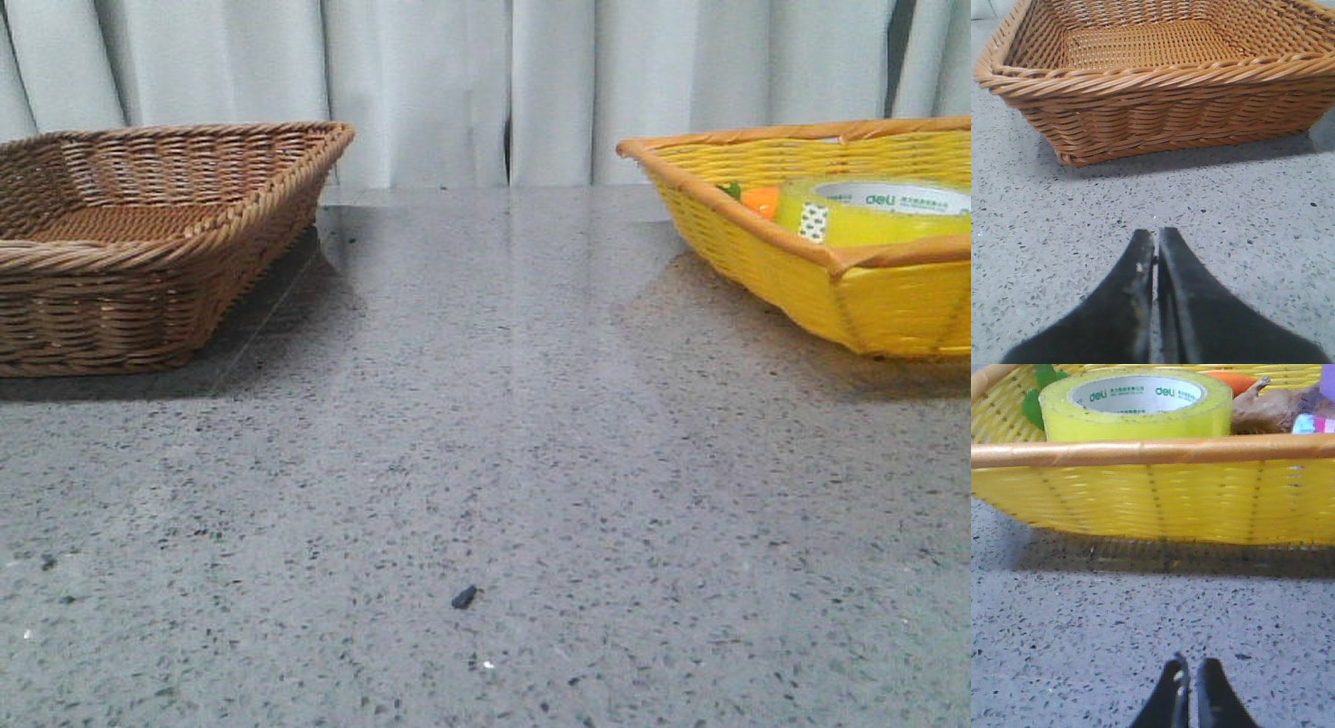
[INFO] TCP to the yellow basket at [1184, 490] along tool axis (millimeters): 87
